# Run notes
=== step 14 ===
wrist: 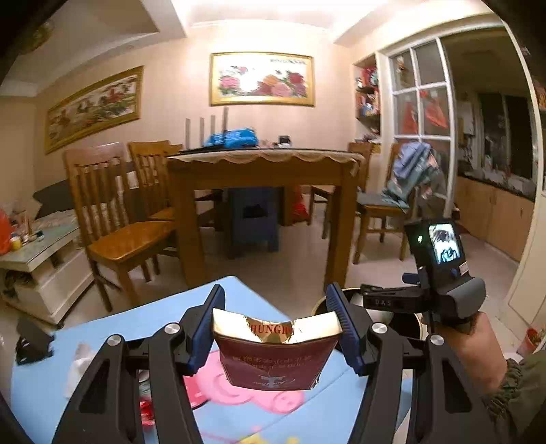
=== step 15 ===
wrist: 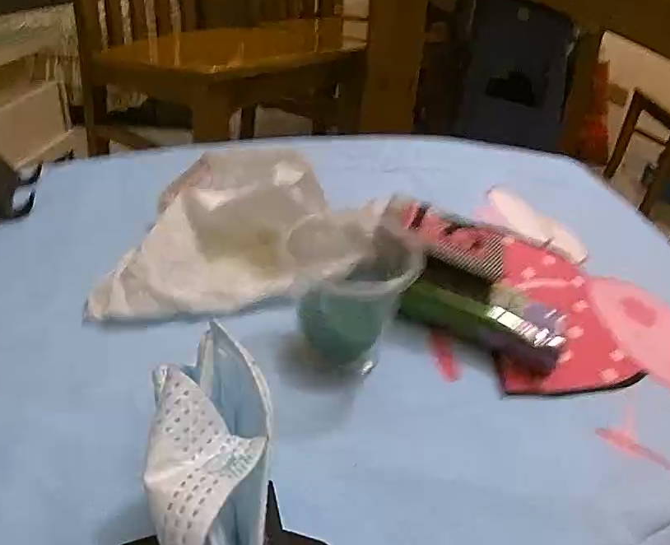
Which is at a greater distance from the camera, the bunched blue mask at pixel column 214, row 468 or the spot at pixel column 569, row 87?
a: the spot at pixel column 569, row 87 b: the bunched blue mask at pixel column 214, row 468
a

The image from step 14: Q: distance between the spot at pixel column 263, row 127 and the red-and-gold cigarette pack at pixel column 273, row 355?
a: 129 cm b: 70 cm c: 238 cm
c

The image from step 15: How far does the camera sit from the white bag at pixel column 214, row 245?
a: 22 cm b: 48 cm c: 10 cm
a

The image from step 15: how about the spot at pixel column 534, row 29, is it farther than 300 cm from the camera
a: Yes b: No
b

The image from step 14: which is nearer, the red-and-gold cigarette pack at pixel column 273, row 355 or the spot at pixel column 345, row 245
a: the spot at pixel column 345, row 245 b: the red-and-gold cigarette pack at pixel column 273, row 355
b

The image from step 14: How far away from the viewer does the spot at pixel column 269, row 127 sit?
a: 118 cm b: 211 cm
b

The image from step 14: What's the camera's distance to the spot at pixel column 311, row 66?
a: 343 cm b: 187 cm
b

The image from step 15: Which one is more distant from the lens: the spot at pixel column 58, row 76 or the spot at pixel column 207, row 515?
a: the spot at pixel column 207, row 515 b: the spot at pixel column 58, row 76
b

